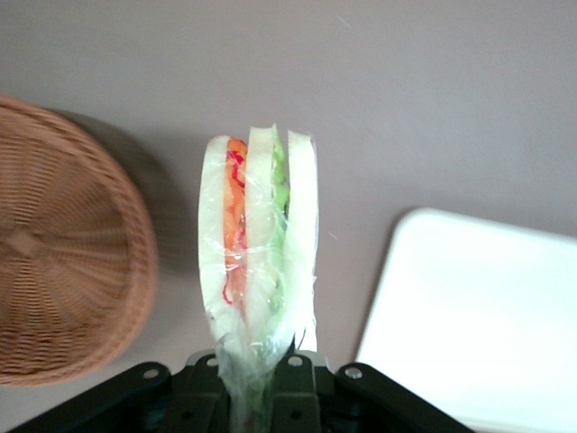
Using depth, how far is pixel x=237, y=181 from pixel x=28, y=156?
0.325 metres

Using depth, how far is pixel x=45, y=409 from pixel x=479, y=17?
0.661 metres

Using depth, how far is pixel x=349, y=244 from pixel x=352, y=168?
0.085 metres

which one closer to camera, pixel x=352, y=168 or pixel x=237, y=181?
pixel x=237, y=181

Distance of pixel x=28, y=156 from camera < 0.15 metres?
no

